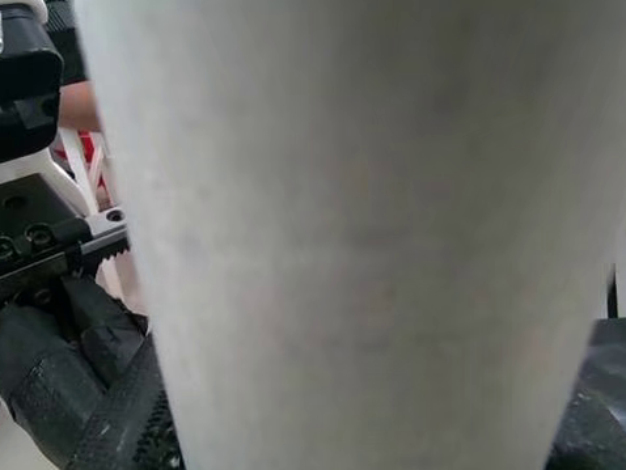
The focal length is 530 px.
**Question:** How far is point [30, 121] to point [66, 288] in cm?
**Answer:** about 4.2 cm

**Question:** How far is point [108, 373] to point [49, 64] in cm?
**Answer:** about 7.1 cm

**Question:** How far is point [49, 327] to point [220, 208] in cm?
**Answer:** about 9.4 cm

